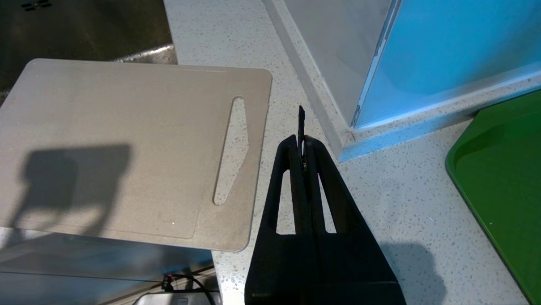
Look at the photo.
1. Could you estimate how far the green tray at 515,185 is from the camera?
328mm
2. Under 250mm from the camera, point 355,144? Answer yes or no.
no
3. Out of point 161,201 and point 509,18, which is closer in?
point 509,18
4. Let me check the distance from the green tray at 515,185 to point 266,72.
339mm
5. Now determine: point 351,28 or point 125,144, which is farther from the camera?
point 125,144
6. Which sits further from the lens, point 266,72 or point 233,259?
point 266,72
